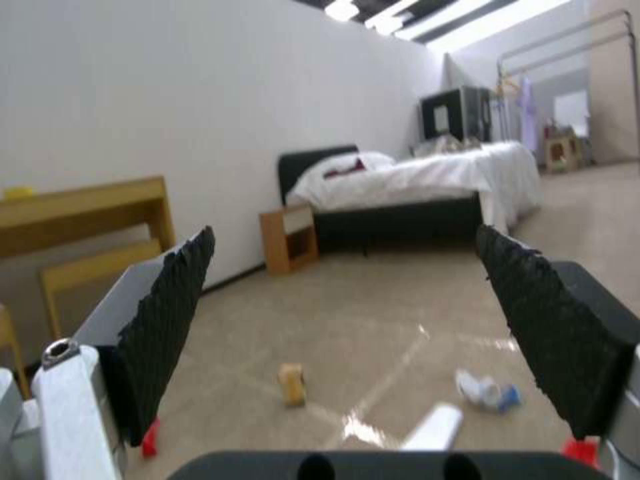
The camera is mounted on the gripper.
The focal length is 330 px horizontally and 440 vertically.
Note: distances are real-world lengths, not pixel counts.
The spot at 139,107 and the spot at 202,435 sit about 2.11 m from each other.
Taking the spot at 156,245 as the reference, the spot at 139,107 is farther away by 0.36 m.
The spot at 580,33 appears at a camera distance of 4.65 m.
